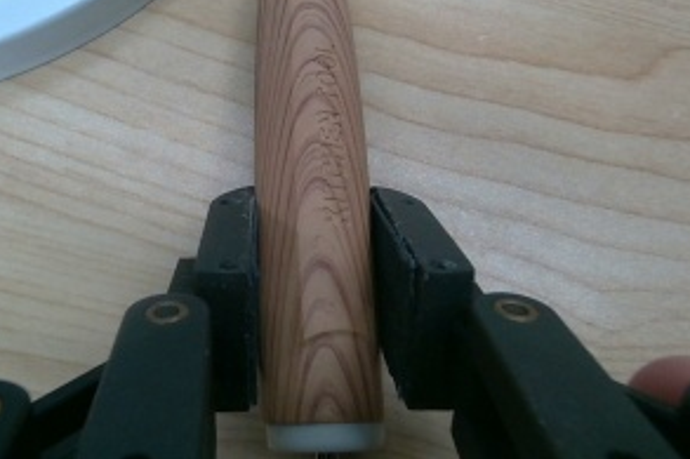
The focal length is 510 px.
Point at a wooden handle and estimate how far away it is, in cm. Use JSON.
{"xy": [316, 314], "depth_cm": 8.1}
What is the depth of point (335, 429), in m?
0.08
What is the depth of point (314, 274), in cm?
8.3
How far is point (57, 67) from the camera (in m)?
0.12
